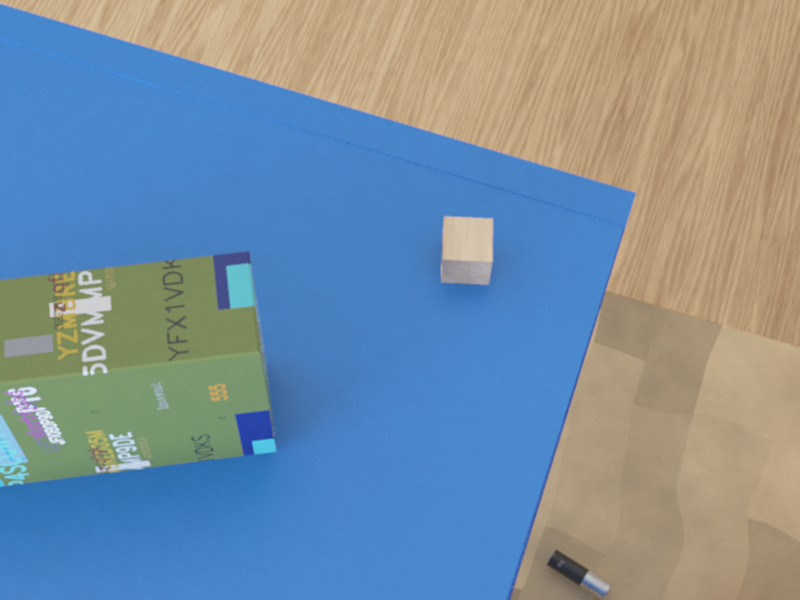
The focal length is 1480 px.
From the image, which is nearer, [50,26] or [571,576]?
[50,26]

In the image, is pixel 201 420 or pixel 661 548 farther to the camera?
pixel 661 548

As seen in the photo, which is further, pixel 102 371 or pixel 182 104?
pixel 182 104

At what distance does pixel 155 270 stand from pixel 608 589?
724mm

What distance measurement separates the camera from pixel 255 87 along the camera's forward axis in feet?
2.03

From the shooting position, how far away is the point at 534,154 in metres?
2.05

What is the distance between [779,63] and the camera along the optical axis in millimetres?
2126

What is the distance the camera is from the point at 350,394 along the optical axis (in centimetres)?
55.7

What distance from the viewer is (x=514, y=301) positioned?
1.890 ft

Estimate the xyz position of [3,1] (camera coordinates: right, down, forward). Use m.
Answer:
(-0.578, -0.435, 2.152)

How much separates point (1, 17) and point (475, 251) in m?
0.23

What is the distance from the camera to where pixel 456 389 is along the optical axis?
559 mm

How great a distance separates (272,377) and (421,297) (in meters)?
0.07

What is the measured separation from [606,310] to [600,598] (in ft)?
0.82

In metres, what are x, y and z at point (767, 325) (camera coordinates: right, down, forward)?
(0.482, 0.033, 1.935)

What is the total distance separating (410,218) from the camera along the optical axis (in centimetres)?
59.2

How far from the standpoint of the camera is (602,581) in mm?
1128
